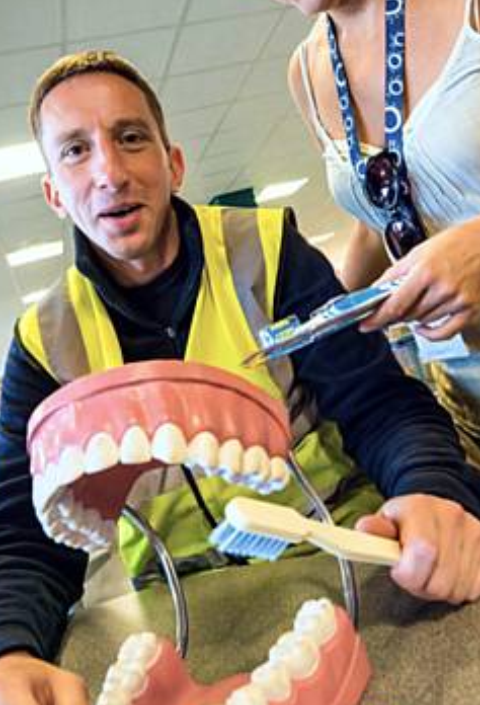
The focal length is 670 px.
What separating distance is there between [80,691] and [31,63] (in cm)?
361

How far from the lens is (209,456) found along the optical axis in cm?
46

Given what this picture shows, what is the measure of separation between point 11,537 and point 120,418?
0.40 meters

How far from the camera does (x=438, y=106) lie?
0.84 m

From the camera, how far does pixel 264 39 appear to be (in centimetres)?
404

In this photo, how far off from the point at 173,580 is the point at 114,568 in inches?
89.1

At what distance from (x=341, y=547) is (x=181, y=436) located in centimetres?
14

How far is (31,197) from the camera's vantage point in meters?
5.50

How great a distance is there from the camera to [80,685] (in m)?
0.55

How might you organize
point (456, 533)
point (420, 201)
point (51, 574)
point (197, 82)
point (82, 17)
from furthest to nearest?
point (197, 82)
point (82, 17)
point (420, 201)
point (51, 574)
point (456, 533)

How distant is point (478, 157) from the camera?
829 mm

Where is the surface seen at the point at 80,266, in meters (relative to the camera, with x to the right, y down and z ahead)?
(-0.21, -0.11, 0.89)

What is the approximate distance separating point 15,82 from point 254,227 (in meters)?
3.26

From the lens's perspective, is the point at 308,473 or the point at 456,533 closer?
the point at 456,533

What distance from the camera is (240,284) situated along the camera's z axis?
2.95ft

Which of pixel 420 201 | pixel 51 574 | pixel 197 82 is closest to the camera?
pixel 51 574

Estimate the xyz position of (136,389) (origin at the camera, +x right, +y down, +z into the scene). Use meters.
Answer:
(-0.07, 0.03, 0.47)

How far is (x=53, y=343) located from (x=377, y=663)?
1.80ft

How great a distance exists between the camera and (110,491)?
24.1 inches

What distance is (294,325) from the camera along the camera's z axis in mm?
692

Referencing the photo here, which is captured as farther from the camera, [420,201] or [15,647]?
[420,201]

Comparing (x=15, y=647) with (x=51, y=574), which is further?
(x=51, y=574)

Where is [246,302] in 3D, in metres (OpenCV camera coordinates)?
(0.01, -0.07, 0.89)
